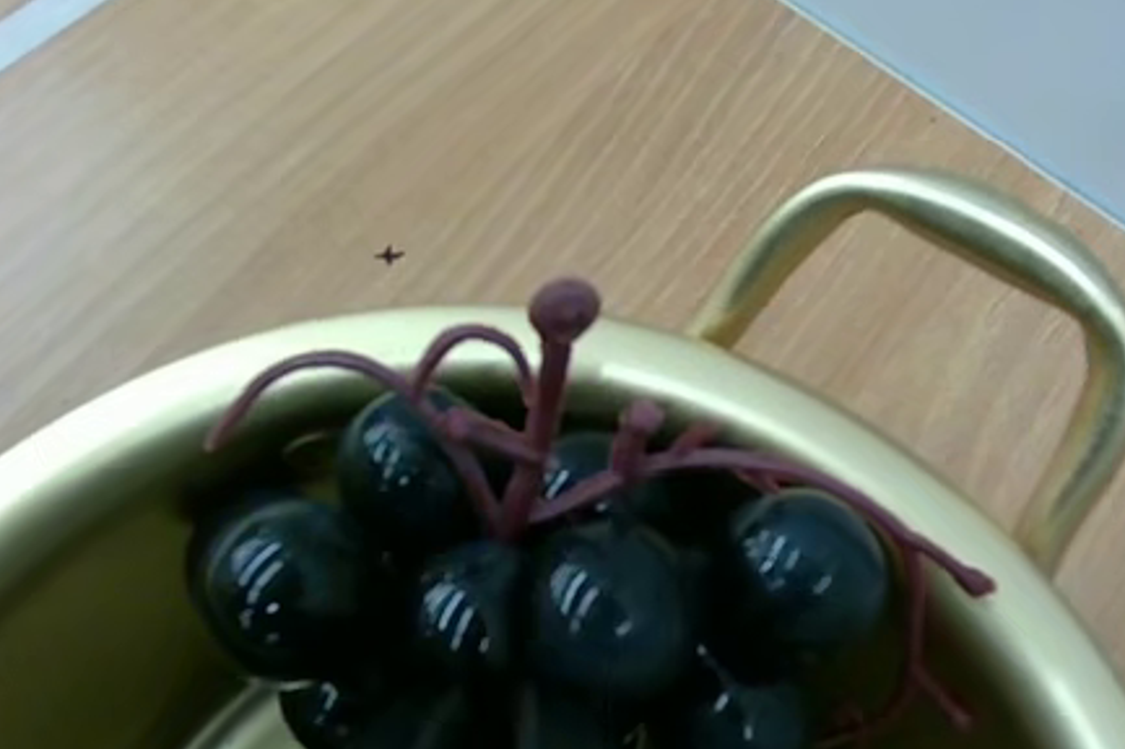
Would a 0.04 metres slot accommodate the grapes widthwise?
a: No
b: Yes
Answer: b
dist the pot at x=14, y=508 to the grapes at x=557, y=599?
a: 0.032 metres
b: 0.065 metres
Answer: b
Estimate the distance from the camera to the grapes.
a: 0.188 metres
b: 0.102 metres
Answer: b
